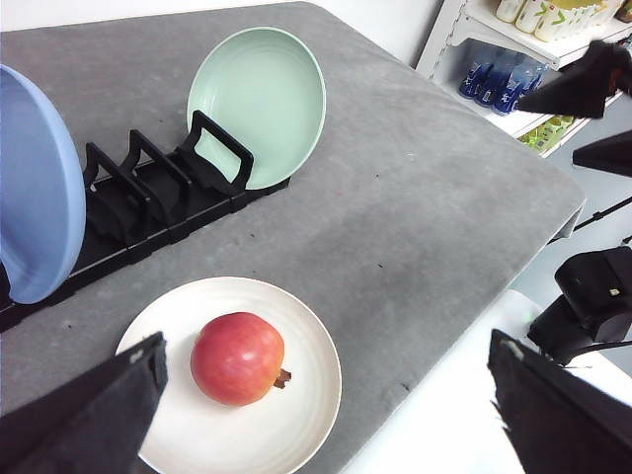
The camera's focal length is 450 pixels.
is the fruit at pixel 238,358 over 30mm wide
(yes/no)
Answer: yes
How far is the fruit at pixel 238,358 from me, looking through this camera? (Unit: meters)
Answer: 0.377m
